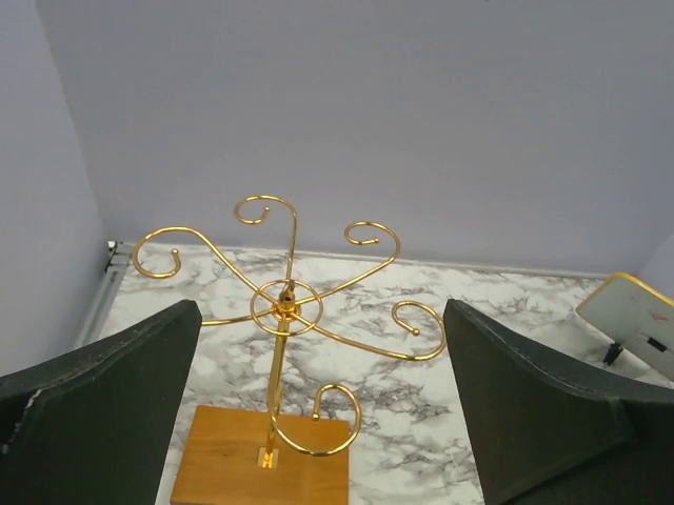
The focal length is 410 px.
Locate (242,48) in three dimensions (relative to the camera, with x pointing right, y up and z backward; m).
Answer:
(-0.136, 0.291, -0.570)

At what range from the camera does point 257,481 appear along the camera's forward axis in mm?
506

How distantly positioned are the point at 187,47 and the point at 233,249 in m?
0.373

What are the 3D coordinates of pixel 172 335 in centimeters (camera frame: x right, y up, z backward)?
(-5.1, -2.3, -12.4)

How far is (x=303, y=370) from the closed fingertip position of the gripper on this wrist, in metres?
0.529

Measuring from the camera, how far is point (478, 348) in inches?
4.51

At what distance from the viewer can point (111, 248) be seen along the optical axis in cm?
78.1

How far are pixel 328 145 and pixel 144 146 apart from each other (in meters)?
0.298

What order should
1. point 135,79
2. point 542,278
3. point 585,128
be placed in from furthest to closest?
point 542,278 → point 585,128 → point 135,79

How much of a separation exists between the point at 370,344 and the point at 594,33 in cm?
58.3

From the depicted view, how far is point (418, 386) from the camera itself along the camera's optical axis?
0.667m

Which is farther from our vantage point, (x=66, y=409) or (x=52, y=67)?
(x=52, y=67)

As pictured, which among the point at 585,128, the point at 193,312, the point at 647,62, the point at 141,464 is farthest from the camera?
the point at 585,128

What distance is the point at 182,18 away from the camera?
1.767 feet

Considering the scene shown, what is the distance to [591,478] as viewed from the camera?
0.217 feet

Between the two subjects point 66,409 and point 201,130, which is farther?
point 201,130

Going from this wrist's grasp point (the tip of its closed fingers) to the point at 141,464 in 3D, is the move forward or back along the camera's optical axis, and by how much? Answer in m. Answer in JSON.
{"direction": "back", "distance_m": 0.044}

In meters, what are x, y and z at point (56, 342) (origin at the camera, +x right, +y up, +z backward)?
(-0.423, -0.126, -0.607)

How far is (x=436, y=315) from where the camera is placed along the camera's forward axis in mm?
739

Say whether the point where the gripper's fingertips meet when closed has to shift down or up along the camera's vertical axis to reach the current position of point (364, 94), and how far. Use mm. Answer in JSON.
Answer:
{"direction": "up", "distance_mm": 269}

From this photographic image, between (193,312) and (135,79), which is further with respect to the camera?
(135,79)

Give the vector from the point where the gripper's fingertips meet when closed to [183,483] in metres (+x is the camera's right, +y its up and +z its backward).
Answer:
(-0.181, -0.252, -0.341)

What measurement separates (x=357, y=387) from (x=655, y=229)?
2.514 feet

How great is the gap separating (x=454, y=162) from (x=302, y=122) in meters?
0.276

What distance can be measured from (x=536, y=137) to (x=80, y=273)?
2.640ft

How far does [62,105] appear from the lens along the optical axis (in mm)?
591

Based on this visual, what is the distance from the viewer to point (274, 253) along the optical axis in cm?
83.0
